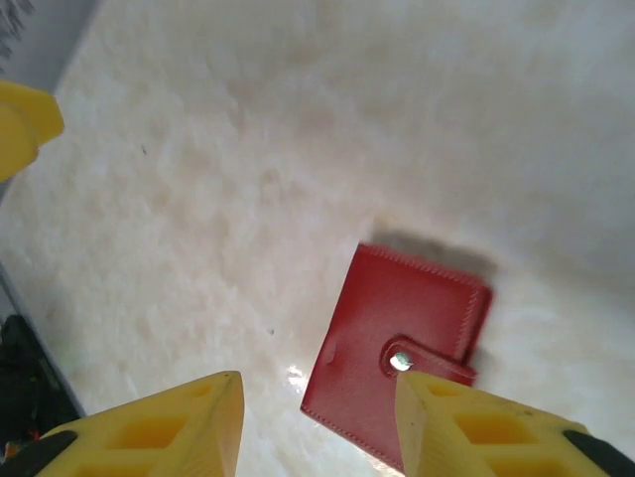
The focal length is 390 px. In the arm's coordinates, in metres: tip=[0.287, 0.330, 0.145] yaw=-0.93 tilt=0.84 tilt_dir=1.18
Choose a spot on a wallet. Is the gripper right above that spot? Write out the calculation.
Wallet: at (411, 308)
Where the gripper would land: (434, 362)
Error right in the image ~ -0.011 m
Error up in the image ~ 0.027 m
Image right, in the arm's axes = (cos(yaw), sin(yaw)) = (cos(-0.93), sin(-0.93)) = (0.598, -0.802)
Image up, in the arm's axes = (-sin(yaw), cos(yaw)) = (0.802, 0.598)
Move = error right * image right + error up * image up = -0.011 * (0.598, -0.802) + 0.027 * (0.802, 0.598) = (0.015, 0.025) m
New position = tip + move = (0.287, 0.330) + (0.015, 0.025) = (0.302, 0.355) m
Distance to move = sqrt(0.015**2 + 0.025**2) = 0.029 m
Lined up (within 0.02 m)? 0.029 >= 0.02, so no
